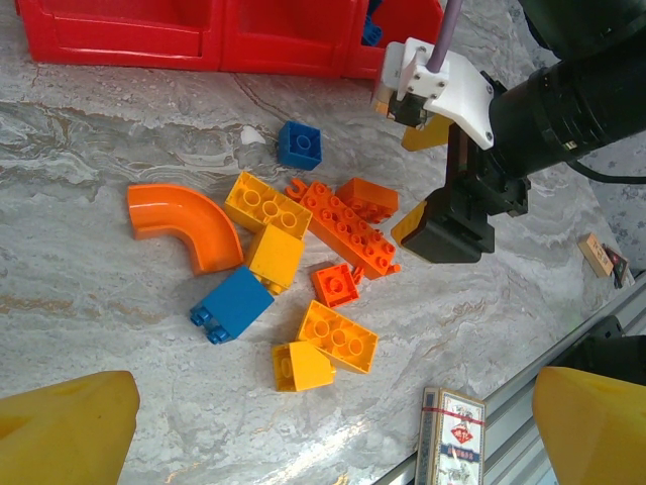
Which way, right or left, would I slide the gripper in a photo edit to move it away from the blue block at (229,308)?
Right.
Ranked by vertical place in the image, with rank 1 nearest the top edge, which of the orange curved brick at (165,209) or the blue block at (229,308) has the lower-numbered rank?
The orange curved brick.
